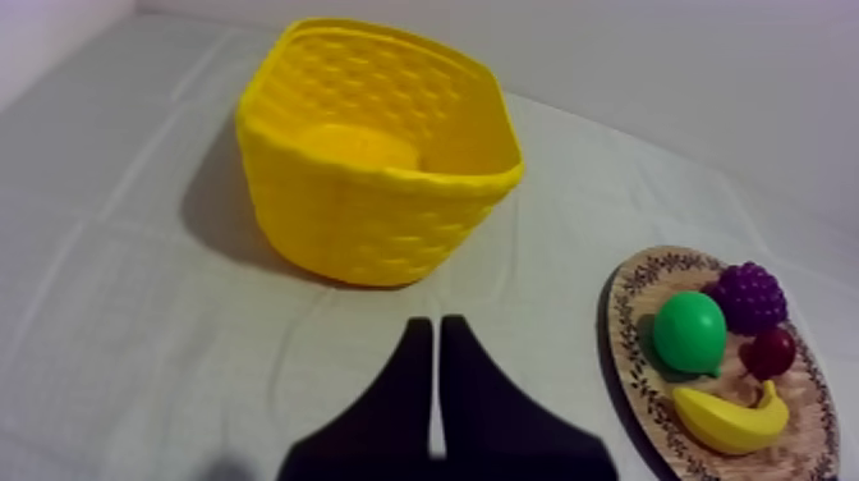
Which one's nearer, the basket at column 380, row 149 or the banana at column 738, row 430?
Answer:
banana
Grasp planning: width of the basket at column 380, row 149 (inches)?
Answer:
7.0
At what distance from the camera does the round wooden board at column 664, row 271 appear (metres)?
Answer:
0.484
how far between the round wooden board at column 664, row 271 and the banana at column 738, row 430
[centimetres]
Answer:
20.6
